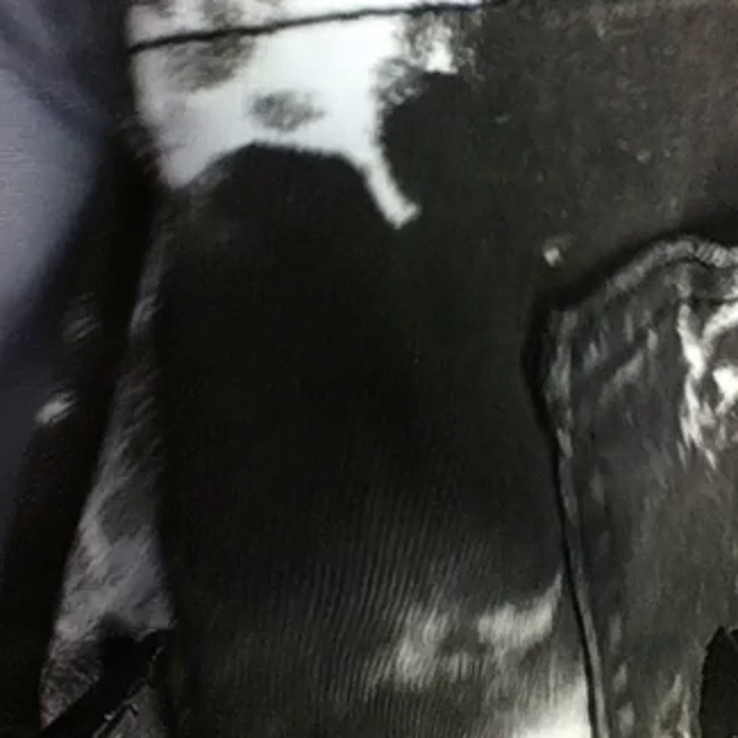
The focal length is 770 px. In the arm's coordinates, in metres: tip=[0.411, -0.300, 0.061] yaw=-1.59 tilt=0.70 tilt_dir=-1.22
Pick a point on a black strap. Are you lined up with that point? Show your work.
Black strap: at (82, 453)
Where the gripper would land if lowered straight down: (452, 677)
Error right in the picture ≈ -0.038 m
Error up in the picture ≈ 0.037 m
Picture right, in the arm's axes = (cos(yaw), sin(yaw)) = (cos(-1.59), sin(-1.59)) = (-0.019, -1.000)
Picture up, in the arm's axes = (-sin(yaw), cos(yaw)) = (1.000, -0.019)
Move = error right × picture right + error up × picture up = -0.038 × (-0.019, -1.000) + 0.037 × (1.000, -0.019) = (0.038, 0.037) m
Goal = tip + move = (0.411, -0.300) + (0.038, 0.037) = (0.449, -0.263) m
Length of the move = √(0.038² + 0.037²) = 0.053 m
Lined up (within 0.02 m)? 0.053 ≥ 0.02, so no
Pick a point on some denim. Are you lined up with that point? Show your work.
Denim: at (434, 430)
Where the gripper would land if lowered straight down: (452, 677)
Error right in the picture ≈ -0.007 m
Error up in the picture ≈ 0.041 m
Picture right, in the arm's axes = (cos(yaw), sin(yaw)) = (cos(-1.59), sin(-1.59)) = (-0.019, -1.000)
Picture up, in the arm's axes = (-sin(yaw), cos(yaw)) = (1.000, -0.019)
Move = error right × picture right + error up × picture up = -0.007 × (-0.019, -1.000) + 0.041 × (1.000, -0.019) = (0.041, 0.006) m
Goal = tip + move = (0.411, -0.300) + (0.041, 0.006) = (0.452, -0.294) m
Length of the move = √(0.041² + 0.006²) = 0.041 m
Lined up (within 0.02 m)? 0.041 ≥ 0.02, so no
